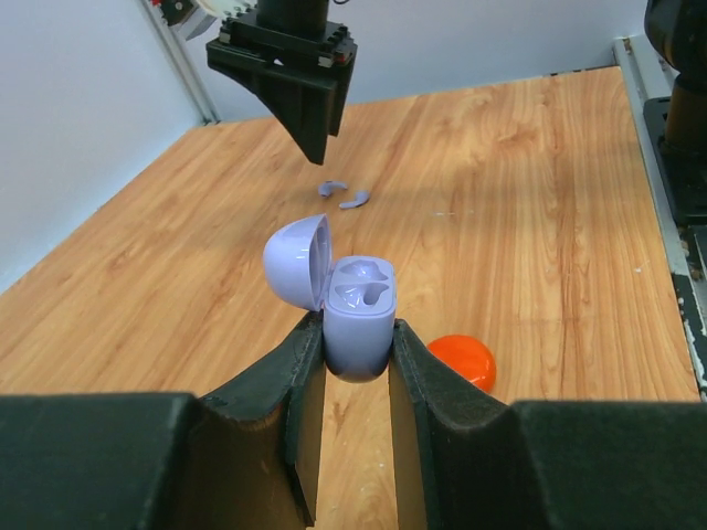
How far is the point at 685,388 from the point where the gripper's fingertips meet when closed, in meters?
0.207

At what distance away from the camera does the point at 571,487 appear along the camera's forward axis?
2.9 centimetres

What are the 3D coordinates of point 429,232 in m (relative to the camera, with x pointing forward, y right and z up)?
(0.397, 0.063, 0.033)

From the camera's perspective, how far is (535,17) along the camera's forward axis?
60.8 centimetres

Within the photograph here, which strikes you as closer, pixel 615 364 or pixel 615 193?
pixel 615 364

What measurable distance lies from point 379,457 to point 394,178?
1.027 feet

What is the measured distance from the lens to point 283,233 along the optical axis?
124 mm

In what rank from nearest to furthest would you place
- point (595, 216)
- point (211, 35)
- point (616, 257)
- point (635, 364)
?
point (635, 364), point (616, 257), point (595, 216), point (211, 35)

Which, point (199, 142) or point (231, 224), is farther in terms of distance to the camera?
point (199, 142)

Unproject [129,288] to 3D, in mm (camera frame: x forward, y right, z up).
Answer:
(465, -250, -22)

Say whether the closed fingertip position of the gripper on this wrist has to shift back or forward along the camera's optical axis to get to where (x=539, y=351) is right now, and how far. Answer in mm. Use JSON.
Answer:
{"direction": "forward", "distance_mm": 129}

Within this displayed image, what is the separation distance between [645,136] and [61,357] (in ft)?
1.984

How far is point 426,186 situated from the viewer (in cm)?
45.4

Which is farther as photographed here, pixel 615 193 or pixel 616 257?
pixel 615 193

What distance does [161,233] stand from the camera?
539mm

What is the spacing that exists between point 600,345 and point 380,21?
1.995 ft

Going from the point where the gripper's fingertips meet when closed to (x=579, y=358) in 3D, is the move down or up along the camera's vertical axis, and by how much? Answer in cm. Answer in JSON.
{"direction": "down", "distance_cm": 3.7}

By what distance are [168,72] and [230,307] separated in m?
0.628

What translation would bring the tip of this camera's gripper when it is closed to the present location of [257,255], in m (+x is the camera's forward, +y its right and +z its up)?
(0.296, -0.105, 0.032)

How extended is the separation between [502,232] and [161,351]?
12.38 inches

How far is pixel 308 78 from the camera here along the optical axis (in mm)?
334

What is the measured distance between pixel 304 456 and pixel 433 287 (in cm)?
26.5

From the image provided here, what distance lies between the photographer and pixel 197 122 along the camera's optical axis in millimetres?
875

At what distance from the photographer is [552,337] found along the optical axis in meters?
0.283

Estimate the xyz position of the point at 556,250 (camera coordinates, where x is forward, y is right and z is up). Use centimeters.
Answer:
(33.8, 15.4, 1.5)

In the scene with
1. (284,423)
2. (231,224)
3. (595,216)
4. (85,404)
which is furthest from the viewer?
(231,224)

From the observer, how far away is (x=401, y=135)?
556 millimetres
